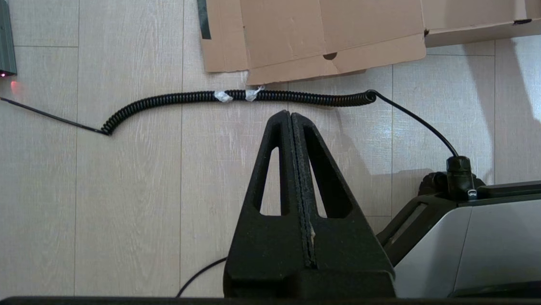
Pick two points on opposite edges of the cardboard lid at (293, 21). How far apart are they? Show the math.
Physical span ≈ 39.2 cm
Edges: (201, 21), (423, 21)
Apparent span = 423 − 201 = 222 px
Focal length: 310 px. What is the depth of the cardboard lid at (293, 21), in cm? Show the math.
Depth = focal length × physical span / apparent span = 310 × 39.2 / 222 = 54.7 cm
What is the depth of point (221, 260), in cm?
60.6
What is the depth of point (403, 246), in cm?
36.5
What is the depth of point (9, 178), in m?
0.607
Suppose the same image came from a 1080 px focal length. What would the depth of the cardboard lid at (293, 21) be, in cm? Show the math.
Depth = focal length × physical span / apparent span = 1080 × 39.2 / 222 = 190.7 cm
